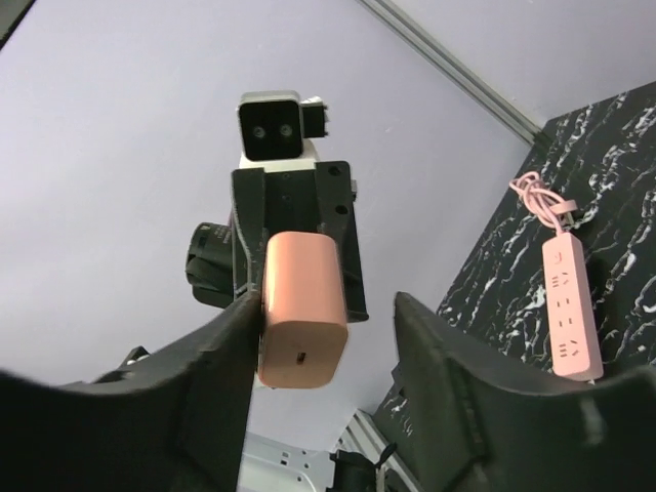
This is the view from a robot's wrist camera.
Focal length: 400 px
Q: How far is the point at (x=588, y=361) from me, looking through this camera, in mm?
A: 435 mm
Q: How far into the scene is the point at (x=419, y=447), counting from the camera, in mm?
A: 113 mm
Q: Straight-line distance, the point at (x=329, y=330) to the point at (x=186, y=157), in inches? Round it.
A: 28 in
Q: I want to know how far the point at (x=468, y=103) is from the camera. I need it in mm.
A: 879 mm
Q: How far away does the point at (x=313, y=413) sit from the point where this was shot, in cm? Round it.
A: 84 cm
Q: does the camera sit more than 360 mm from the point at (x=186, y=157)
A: Yes
